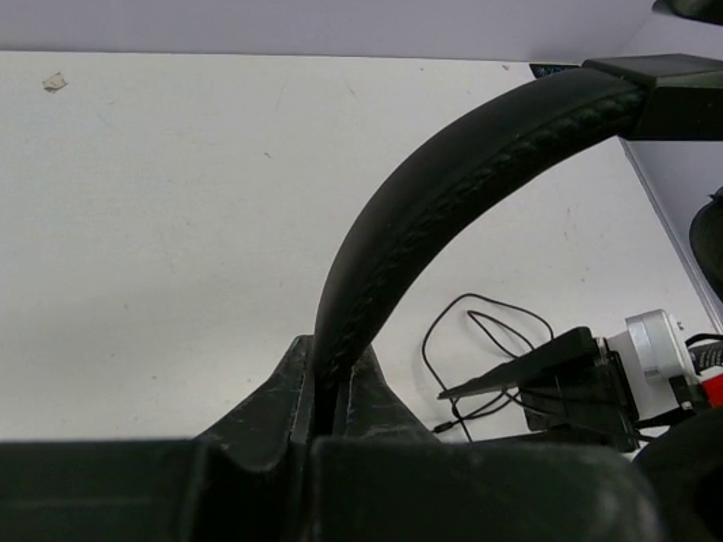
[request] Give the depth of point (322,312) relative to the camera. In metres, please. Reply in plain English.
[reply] The camera sees point (322,312) at a depth of 0.112 m.
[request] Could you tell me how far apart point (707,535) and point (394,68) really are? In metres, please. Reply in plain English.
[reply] The straight-line distance between point (707,535) and point (394,68) is 0.767 m.
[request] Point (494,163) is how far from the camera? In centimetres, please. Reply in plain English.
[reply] The distance from the camera to point (494,163) is 9.3 cm.
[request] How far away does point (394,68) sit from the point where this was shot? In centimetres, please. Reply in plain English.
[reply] From where the picture was taken, point (394,68) is about 81.2 cm away.
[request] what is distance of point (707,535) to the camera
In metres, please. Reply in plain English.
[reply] The depth of point (707,535) is 0.148 m.
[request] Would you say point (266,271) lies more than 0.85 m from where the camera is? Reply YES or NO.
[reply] NO
